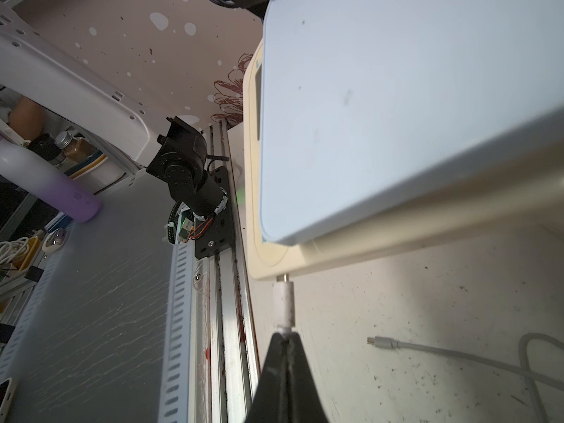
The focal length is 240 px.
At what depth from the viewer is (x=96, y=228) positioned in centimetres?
58.0

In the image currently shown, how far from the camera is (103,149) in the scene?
0.617 m

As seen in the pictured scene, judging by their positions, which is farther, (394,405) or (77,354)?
(77,354)

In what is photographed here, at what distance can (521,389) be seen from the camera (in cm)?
18.2

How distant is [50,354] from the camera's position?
1.310ft

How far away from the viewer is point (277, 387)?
6.8 cm

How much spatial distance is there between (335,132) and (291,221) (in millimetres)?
25

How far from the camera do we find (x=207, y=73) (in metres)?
0.581

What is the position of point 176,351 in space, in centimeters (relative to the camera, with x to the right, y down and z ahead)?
(-14.0, 17.3, 31.5)

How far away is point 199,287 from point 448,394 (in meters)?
0.310

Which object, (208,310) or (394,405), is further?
(208,310)

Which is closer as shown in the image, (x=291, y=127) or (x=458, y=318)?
(x=291, y=127)

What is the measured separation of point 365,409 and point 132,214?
22.31 inches

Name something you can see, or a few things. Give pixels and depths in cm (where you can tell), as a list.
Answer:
- white charging plug (283, 300)
- scale (383, 128): 4.8 cm

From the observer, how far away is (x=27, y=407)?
1.166ft

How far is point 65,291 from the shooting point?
0.482 metres

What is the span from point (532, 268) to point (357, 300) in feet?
0.529

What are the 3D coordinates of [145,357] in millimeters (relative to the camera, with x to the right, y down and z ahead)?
(-187, 186, 327)
